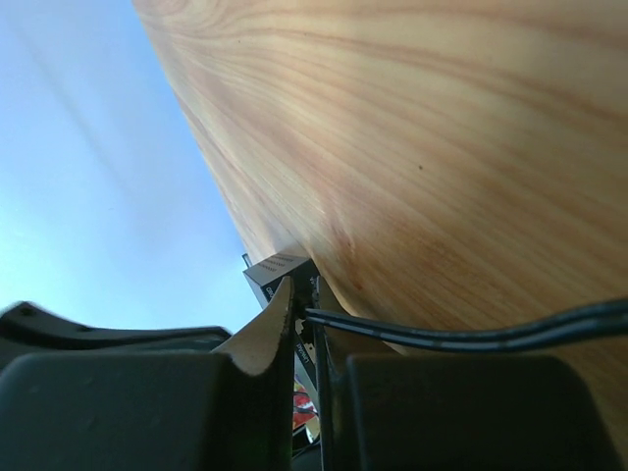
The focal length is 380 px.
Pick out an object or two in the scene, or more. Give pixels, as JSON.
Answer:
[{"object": "black cord", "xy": [471, 334]}]

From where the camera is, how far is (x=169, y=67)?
299mm

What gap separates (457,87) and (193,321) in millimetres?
612

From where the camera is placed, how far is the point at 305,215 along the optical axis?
0.139 metres

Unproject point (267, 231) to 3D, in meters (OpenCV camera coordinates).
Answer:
(-0.027, -0.002, 0.245)

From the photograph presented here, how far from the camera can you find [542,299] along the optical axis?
0.159ft

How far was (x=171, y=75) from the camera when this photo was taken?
1.046 feet

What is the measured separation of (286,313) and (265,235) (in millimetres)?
169

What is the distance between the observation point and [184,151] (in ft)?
1.470

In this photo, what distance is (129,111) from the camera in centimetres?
39.8

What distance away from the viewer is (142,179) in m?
0.444

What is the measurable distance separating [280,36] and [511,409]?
0.081 m

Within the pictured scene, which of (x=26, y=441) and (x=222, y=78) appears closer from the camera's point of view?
(x=26, y=441)

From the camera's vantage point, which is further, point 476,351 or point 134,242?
point 134,242

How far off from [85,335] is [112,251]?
305 millimetres

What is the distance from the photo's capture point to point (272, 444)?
2.48 inches

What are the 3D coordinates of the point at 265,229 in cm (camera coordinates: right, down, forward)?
(-2.9, -0.3, 25.0)

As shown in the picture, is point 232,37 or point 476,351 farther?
point 232,37
